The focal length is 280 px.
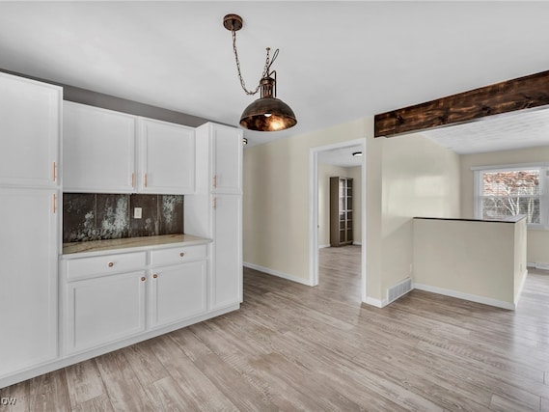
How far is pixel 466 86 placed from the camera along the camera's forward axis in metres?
2.70

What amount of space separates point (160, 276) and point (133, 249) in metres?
0.39

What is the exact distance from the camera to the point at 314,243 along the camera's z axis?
4.44 metres

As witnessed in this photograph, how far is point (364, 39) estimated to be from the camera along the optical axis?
6.50 feet

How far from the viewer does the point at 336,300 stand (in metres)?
3.76

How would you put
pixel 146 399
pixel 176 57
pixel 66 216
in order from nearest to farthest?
1. pixel 146 399
2. pixel 176 57
3. pixel 66 216

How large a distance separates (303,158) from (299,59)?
2284 mm

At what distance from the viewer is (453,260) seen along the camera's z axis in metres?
3.94

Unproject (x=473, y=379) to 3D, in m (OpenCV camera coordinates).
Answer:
(1.49, 1.30, 2.10)

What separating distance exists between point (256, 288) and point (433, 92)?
11.1ft

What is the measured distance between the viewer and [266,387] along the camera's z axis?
6.64 feet

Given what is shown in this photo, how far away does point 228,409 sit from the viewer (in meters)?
1.81

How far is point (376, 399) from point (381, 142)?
9.04ft

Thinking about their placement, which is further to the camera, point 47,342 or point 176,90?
point 176,90

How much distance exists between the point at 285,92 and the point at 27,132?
7.25 feet

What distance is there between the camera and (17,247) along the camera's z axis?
6.50 ft

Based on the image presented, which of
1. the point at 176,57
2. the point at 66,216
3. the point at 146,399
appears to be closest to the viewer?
the point at 146,399

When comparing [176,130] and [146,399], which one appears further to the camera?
[176,130]

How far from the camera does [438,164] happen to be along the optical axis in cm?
536

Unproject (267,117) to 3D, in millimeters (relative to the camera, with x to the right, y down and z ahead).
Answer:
(-47, -612, 1916)

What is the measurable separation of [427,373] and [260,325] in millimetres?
1579

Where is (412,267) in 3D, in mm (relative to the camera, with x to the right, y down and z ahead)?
(2115, 947, 4293)

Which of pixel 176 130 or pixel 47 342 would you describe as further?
pixel 176 130
